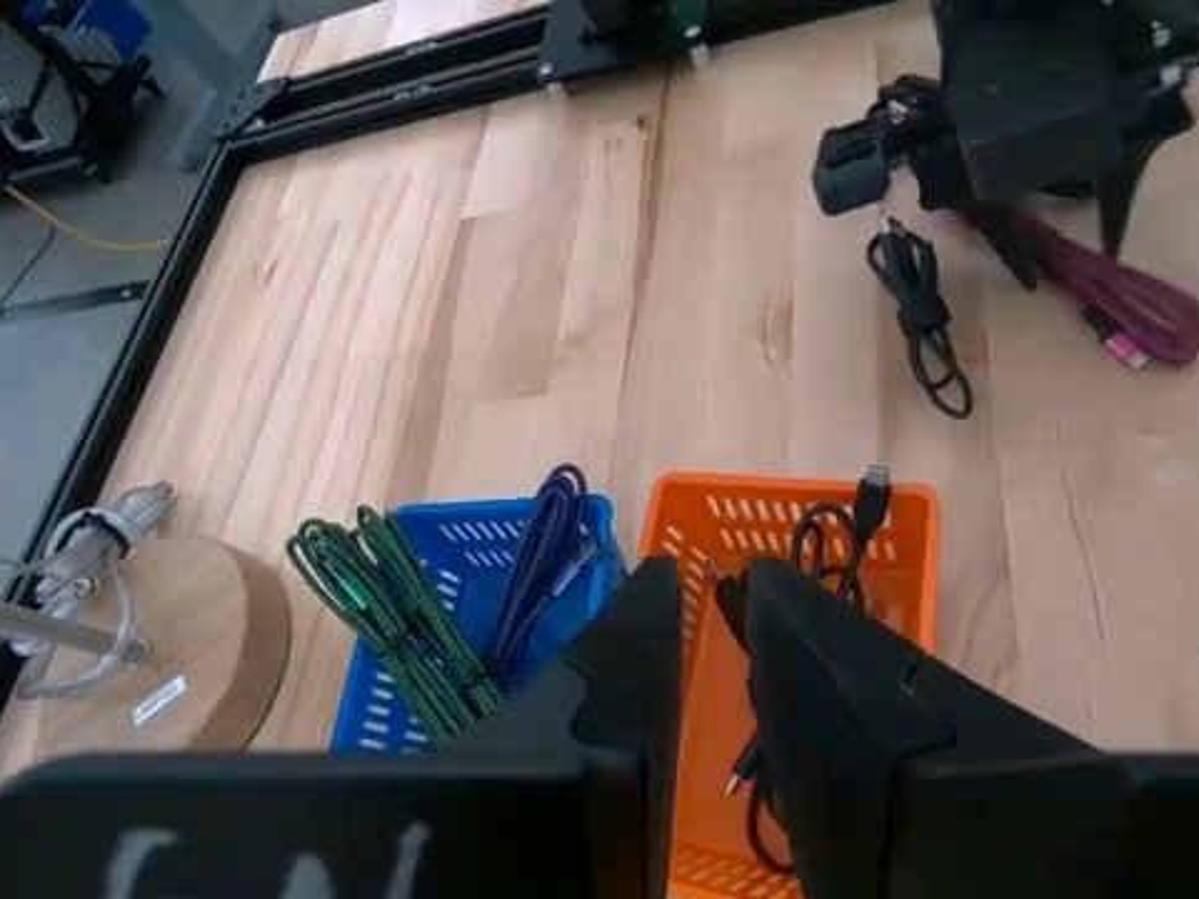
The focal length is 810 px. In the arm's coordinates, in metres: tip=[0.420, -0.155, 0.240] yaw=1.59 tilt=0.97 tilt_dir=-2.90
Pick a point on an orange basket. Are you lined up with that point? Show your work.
Orange basket: at (723, 515)
Going straight down, the gripper lands at: (871, 851)
Gap right in the image ~ -0.039 m
Gap up in the image ~ 0.127 m
Image right, in the arm's axes = (cos(yaw), sin(yaw)) = (cos(1.59), sin(1.59)) = (-0.019, 1.000)
Image up, in the arm's axes = (-sin(yaw), cos(yaw)) = (-1.000, -0.019)
Move = gap right * image right + gap up * image up = -0.039 * (-0.019, 1.000) + 0.127 * (-1.000, -0.019) = (-0.126, -0.041) m
New position = tip + move = (0.420, -0.155) + (-0.126, -0.041) = (0.294, -0.196) m
Distance to move = sqrt((-0.126)**2 + (-0.041)**2) = 0.133 m
Lined up (within 0.02 m)? 0.133 >= 0.02, so no
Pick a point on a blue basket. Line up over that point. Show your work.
Blue basket: at (463, 535)
Going straight down, the gripper lands at: (871, 851)
Gap right in the image ~ -0.164 m
Gap up in the image ~ 0.138 m
Image right, in the arm's axes = (cos(yaw), sin(yaw)) = (cos(1.59), sin(1.59)) = (-0.019, 1.000)
Image up, in the arm's axes = (-sin(yaw), cos(yaw)) = (-1.000, -0.019)
Move = gap right * image right + gap up * image up = -0.164 * (-0.019, 1.000) + 0.138 * (-1.000, -0.019) = (-0.135, -0.167) m
New position = tip + move = (0.420, -0.155) + (-0.135, -0.167) = (0.285, -0.322) m
Distance to move = sqrt((-0.135)**2 + (-0.167)**2) = 0.215 m
Lined up before moving (within 0.02 m)? 0.215 >= 0.02, so no
